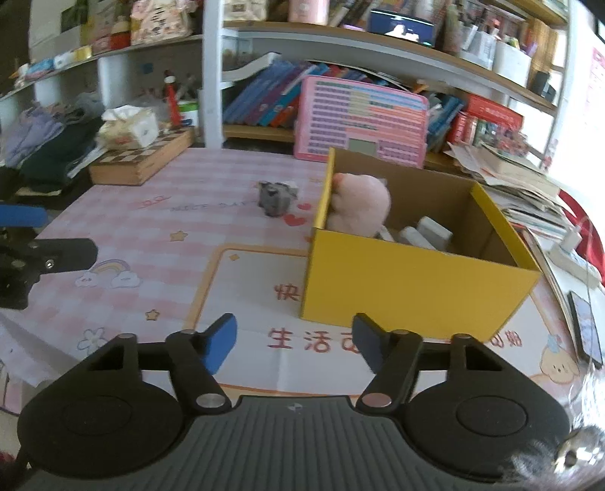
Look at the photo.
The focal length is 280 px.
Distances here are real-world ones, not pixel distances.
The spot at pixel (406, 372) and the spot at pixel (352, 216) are 29.5 cm apart.
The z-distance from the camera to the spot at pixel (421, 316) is 26.4 cm.
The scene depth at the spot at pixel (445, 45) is 49.5 cm.
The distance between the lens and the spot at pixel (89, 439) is 3.4 cm.
